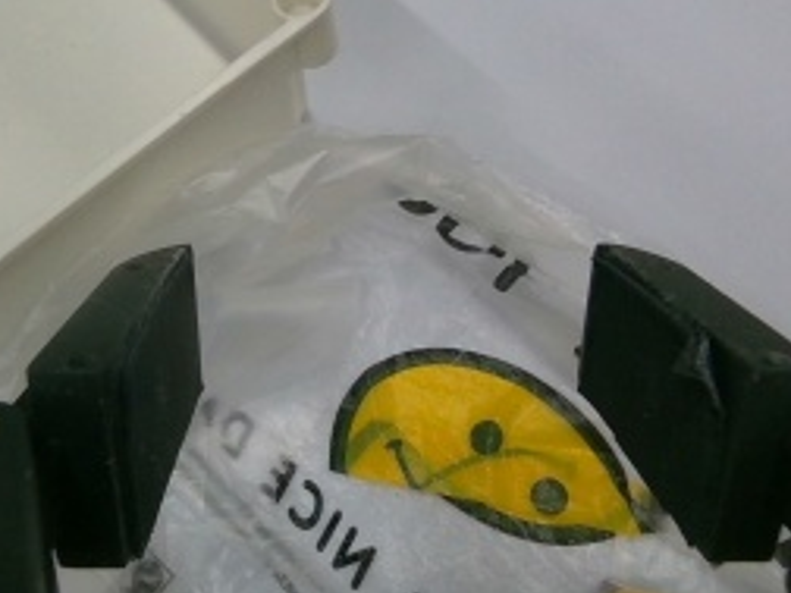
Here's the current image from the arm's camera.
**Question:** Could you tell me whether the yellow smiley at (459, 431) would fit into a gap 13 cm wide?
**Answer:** Yes

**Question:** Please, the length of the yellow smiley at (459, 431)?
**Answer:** 9.7 cm

